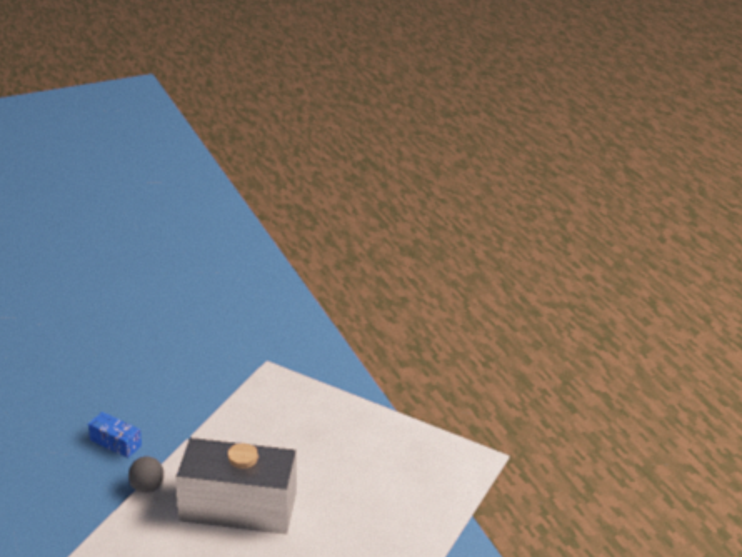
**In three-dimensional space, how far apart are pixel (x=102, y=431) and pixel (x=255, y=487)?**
0.213 meters.

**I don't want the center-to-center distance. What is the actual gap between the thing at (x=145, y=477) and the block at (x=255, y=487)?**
0.026 meters.

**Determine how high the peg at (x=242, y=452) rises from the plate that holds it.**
0.007 meters.

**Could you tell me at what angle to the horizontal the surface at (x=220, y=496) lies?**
90°.

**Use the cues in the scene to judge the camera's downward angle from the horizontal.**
34°.

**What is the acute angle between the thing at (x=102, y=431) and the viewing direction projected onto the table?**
63°.

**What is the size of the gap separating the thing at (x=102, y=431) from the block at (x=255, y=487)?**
0.080 meters.

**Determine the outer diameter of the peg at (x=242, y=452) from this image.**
0.029 meters.

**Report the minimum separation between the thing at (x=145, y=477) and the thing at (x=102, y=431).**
0.032 meters.

